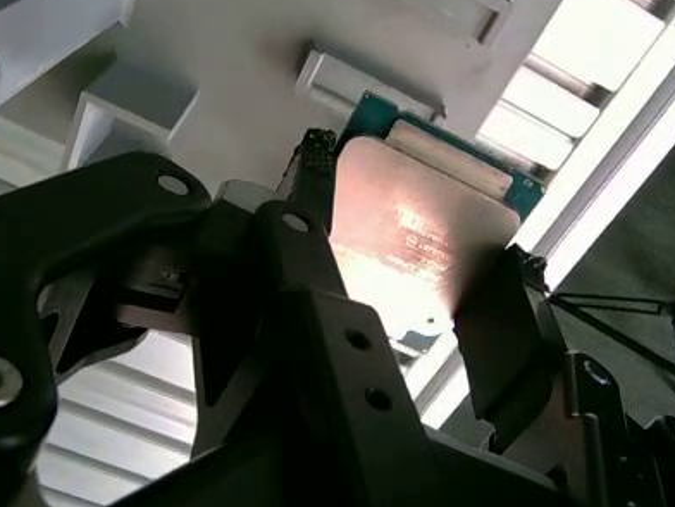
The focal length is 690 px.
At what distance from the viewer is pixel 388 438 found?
7.2cm

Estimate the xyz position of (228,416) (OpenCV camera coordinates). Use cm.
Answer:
(-1.5, 2.3, 9.6)

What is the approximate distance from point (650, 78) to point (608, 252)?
3.501 ft

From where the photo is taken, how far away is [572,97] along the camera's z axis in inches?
10.85

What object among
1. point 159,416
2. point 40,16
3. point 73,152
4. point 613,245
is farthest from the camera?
point 613,245

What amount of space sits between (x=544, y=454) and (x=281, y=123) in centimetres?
20.6

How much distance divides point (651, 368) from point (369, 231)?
144.5 cm

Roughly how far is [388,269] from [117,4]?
16.2 centimetres

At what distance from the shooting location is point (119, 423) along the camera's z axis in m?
0.39

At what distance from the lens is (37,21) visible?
0.18m

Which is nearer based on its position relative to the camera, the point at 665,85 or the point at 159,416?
the point at 665,85

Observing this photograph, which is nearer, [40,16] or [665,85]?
[40,16]

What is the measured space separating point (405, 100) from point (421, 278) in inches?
5.05

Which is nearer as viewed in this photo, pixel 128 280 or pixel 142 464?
pixel 128 280

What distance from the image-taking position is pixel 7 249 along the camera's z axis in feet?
0.26

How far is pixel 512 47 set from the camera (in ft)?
0.85

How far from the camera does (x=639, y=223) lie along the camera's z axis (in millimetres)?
1225

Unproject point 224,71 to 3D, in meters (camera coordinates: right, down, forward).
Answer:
(-0.044, -0.071, 0.272)

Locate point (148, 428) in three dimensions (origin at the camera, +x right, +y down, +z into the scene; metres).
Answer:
(-0.107, 0.100, 0.391)

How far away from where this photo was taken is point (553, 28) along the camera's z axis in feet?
0.85

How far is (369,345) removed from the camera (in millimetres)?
85

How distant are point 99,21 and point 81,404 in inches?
8.99

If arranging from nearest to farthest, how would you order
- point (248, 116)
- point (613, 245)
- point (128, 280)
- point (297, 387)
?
1. point (297, 387)
2. point (128, 280)
3. point (248, 116)
4. point (613, 245)
